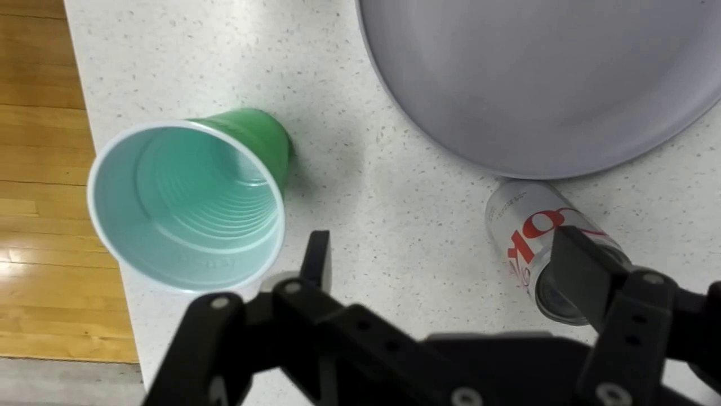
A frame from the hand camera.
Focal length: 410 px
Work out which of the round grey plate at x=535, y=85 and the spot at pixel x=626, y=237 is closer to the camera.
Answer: The round grey plate at x=535, y=85 is nearer the lens.
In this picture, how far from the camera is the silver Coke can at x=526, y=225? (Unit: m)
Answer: It's roughly 0.255 meters from the lens.
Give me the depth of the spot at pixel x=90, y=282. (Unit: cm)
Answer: Looks like 143.4 centimeters.
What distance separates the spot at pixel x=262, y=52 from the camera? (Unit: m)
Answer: Roughly 0.273 meters from the viewpoint.
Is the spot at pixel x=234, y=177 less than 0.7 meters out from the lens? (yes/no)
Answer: yes
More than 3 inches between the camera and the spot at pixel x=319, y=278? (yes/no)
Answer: yes
